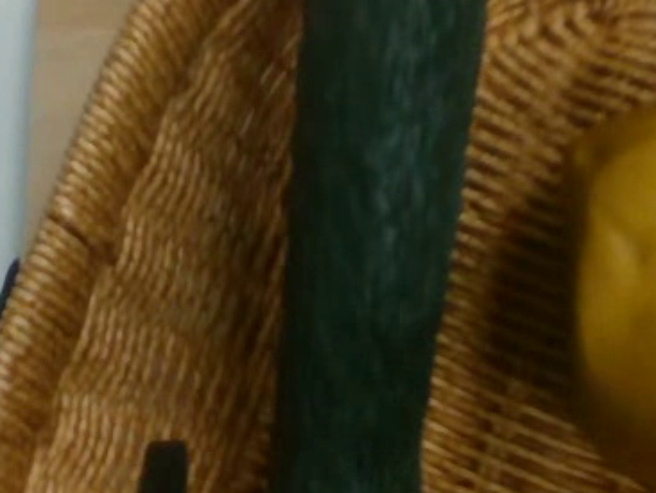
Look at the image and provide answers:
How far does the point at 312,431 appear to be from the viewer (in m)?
0.22

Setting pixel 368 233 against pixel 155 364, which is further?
pixel 155 364

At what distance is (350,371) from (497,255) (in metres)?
0.08

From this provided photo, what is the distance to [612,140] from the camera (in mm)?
250

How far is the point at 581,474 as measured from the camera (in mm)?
271

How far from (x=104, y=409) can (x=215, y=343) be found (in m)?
0.03

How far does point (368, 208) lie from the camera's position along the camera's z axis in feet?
0.70

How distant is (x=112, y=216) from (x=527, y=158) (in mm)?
113

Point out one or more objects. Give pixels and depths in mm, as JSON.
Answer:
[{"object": "cucumber", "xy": [386, 208], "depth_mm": 213}]

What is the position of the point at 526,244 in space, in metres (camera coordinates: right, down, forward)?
(0.051, 0.000, 0.285)

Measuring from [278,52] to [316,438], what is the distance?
0.330ft

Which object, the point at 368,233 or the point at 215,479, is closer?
the point at 368,233

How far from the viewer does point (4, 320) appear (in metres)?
0.23

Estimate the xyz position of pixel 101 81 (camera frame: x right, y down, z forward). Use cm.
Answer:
(-5.0, -3.6, 23.5)

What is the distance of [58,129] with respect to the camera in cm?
32.3

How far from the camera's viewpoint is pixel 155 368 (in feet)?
0.86

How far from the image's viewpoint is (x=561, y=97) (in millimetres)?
292
